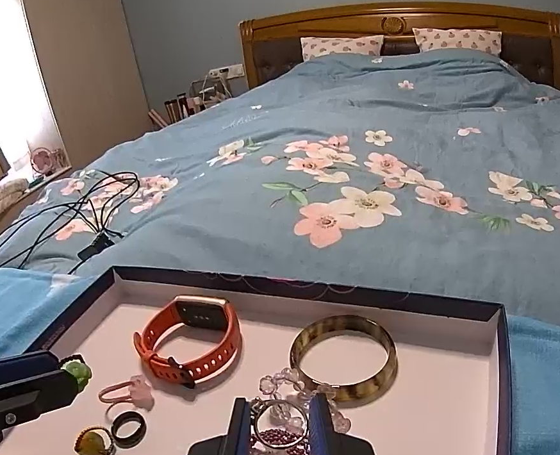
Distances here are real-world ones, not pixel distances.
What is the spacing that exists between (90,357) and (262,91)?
1.56 metres

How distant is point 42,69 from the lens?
199.6cm

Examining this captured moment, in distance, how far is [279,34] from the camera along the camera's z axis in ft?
6.93

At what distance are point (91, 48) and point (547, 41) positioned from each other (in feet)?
8.85

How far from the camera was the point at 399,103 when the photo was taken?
1.18 m

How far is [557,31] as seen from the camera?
56.74 inches

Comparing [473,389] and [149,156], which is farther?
[149,156]

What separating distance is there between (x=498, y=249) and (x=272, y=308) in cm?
30.9

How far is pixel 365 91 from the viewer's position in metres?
1.29

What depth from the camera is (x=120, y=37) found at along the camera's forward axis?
250.3 cm

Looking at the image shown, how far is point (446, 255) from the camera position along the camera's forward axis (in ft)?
1.34

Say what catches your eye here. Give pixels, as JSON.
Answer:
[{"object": "thin silver ring", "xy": [272, 416]}, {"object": "pink ring", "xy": [128, 392]}]

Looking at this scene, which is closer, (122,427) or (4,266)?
(122,427)

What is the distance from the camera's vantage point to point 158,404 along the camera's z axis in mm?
209

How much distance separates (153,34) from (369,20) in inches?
59.94

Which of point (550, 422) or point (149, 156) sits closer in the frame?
point (550, 422)

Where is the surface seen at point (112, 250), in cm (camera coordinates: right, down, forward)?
(-25.6, 2.7, 56.6)

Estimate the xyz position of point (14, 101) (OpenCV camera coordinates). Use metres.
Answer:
(-1.703, -0.934, 2.079)
